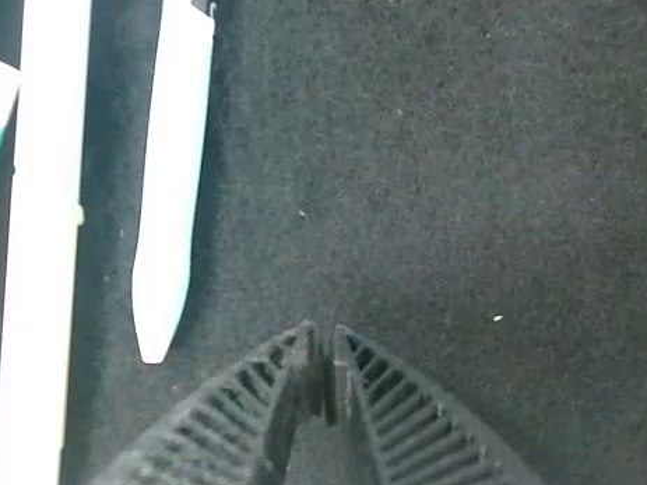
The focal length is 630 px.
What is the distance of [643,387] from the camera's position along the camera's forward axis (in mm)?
132

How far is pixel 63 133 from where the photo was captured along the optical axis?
0.438 feet

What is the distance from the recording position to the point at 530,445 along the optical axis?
5.25 inches

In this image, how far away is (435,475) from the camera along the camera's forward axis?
8.9 cm

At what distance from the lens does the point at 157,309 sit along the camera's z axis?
0.133 meters

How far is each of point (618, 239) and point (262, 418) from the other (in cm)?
8.6

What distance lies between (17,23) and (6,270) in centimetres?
5.6

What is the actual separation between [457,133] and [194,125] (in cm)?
5.7

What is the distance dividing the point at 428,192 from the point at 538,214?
2.5cm

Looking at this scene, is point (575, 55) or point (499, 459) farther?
point (575, 55)

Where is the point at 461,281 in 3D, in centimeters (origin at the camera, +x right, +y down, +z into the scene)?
(3.0, 0.9, 13.7)

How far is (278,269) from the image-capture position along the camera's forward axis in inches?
5.51

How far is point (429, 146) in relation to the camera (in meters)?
0.139

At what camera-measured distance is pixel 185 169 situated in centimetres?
13.6

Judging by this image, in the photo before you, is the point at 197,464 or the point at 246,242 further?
the point at 246,242

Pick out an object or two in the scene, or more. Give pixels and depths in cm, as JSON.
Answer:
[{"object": "pen", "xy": [179, 140], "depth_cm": 13.5}]

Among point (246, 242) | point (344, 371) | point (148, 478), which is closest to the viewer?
point (148, 478)

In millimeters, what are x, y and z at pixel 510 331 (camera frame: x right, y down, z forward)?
(41, 19, 135)
